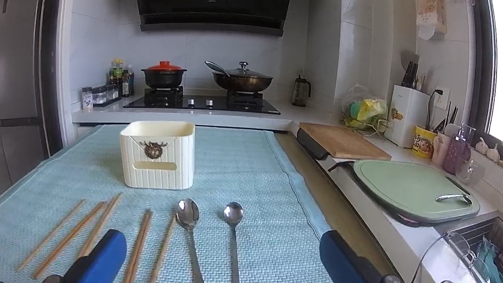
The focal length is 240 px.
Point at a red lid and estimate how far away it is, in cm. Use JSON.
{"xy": [165, 65], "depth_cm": 115.7}
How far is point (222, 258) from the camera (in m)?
0.34
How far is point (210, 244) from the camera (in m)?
0.37
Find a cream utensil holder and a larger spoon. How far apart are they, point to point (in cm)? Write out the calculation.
Cream utensil holder: at (156, 149), depth ~ 47.6 cm
Larger spoon: at (186, 211), depth ~ 42.0 cm
Difference in the image plane ~ 13.6 cm
Depth difference = 47.6 - 42.0 = 5.6 cm
Distance = sqrt(difference in the image plane**2 + depth difference**2) = sqrt(13.6**2 + 5.6**2) = 14.7 cm
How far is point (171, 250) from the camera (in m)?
0.35
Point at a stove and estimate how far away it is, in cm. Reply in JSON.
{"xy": [156, 97], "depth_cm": 117.1}
